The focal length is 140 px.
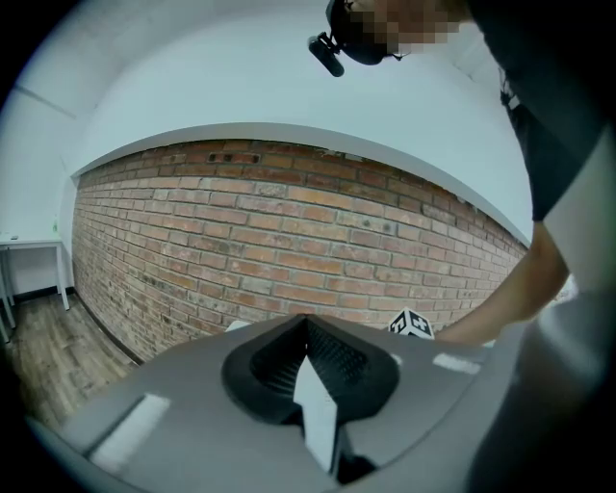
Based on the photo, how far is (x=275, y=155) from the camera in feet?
1.476

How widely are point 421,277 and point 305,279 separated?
1.517ft

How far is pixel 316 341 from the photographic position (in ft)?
0.288

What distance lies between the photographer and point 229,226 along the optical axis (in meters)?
0.458

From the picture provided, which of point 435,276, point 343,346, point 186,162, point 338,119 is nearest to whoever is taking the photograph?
point 343,346

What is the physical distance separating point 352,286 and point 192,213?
2.099ft

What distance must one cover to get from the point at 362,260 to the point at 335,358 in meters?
0.441

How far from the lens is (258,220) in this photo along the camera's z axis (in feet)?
1.507

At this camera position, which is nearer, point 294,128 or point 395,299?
point 294,128

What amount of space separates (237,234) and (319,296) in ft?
1.139

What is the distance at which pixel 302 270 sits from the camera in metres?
0.470

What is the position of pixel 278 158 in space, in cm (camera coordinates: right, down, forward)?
(-9.9, -30.0, 45.1)

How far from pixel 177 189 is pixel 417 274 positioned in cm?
101.6

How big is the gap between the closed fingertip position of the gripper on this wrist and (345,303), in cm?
42.3

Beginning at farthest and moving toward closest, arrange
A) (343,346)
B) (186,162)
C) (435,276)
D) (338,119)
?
(435,276) > (186,162) > (338,119) > (343,346)

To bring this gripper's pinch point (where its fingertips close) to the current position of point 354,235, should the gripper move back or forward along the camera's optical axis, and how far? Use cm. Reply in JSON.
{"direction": "forward", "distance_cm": 36.1}

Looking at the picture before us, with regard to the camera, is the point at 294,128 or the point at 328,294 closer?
the point at 294,128

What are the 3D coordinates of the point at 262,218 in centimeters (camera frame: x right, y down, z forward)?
(-14.8, -9.0, 45.9)

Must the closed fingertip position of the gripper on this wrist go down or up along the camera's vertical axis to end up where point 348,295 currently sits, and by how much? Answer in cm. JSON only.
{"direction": "down", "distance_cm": 12.0}

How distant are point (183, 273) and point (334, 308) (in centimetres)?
59.6

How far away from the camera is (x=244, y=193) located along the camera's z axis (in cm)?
45.4

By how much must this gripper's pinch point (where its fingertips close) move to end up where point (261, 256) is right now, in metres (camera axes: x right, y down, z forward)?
(-0.161, -0.016, 0.355)

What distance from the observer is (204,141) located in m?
0.437

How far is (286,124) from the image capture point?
0.327m

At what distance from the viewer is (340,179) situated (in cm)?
46.1

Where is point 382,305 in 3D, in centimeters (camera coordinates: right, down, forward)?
(28.3, 22.8, 48.9)
